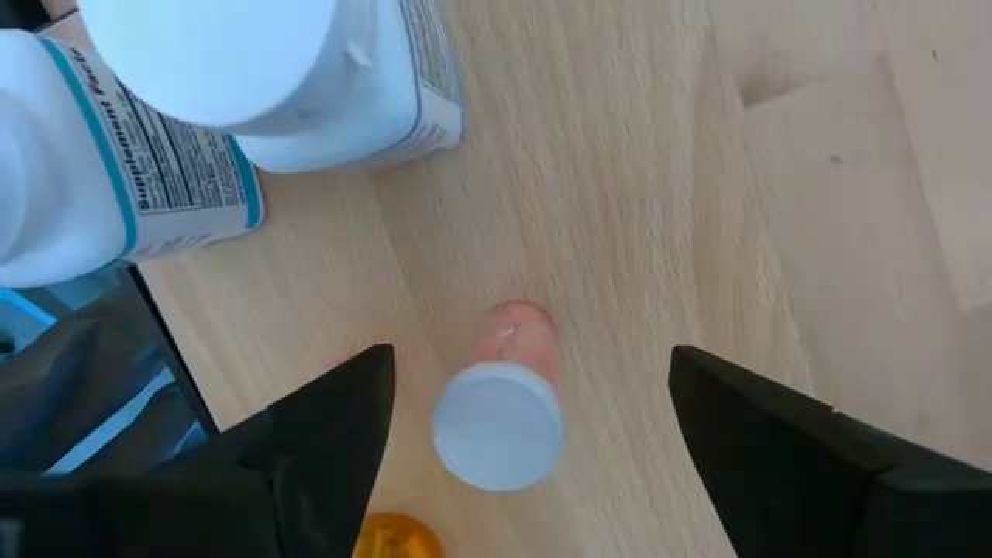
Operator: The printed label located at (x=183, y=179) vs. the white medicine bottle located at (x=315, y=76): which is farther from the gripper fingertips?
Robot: The printed label.
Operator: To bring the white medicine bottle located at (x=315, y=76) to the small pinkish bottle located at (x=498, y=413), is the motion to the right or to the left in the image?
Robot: Right.
